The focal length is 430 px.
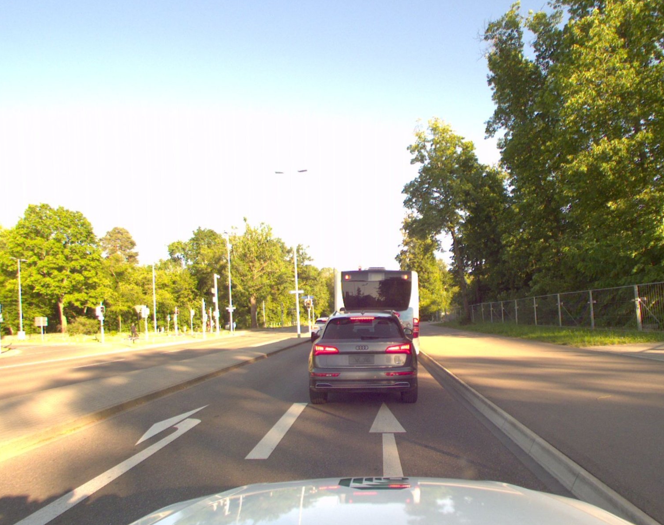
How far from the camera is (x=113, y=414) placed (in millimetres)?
7105

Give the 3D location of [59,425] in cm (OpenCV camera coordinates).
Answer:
(-370, 223, 602)

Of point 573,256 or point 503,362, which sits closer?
point 503,362

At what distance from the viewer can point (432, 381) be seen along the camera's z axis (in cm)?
937

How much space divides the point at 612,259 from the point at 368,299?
487 inches

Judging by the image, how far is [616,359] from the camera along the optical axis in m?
9.71

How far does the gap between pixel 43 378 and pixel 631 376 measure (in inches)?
576

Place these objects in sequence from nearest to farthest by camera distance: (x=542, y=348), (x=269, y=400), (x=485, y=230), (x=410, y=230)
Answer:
(x=269, y=400)
(x=542, y=348)
(x=485, y=230)
(x=410, y=230)

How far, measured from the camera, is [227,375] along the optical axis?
11690 millimetres

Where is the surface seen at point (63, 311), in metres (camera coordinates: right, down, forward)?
(-43.38, 8.39, 73.76)

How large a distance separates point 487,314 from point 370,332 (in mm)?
37538

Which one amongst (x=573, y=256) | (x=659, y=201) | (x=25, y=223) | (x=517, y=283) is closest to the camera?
(x=659, y=201)

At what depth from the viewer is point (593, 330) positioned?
17585 millimetres

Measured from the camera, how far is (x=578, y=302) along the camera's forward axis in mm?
23540

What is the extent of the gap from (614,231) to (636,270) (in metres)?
3.68

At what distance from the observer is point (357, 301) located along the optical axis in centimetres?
1267

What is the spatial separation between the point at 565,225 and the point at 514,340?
14.0 meters

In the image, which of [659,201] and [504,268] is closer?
[659,201]

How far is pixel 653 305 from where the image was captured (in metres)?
15.4

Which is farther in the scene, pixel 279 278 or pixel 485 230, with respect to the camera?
pixel 279 278

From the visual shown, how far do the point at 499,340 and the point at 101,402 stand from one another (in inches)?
627

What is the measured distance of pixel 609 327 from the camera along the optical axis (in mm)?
18789

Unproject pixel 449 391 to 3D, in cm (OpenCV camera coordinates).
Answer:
(235, 251, 804)
